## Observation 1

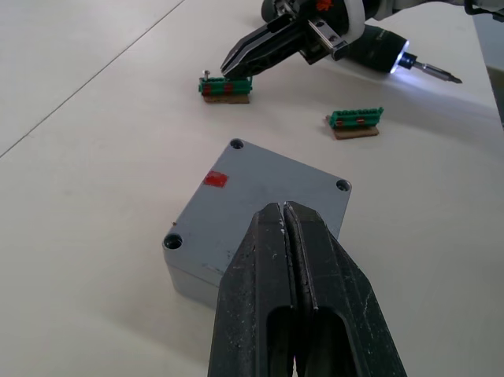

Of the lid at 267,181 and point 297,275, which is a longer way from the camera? The lid at 267,181
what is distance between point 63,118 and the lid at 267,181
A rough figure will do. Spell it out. Twenty centimetres
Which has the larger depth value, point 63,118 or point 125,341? Point 63,118
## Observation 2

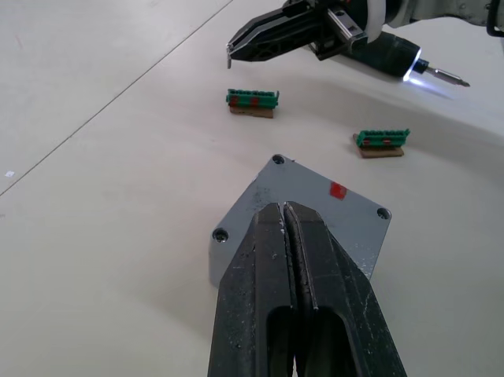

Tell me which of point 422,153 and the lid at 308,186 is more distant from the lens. Point 422,153
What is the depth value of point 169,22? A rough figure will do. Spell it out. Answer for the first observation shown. Thirty-six centimetres
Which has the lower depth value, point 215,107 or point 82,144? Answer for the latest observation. Point 82,144
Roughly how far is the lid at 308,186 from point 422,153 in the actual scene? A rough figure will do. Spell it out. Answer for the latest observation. Eighteen centimetres
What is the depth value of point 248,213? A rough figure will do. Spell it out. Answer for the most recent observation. Seventeen centimetres
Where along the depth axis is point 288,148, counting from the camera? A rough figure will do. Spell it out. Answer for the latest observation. Twenty-eight centimetres
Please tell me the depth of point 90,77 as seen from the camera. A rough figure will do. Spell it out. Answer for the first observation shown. Twenty-nine centimetres
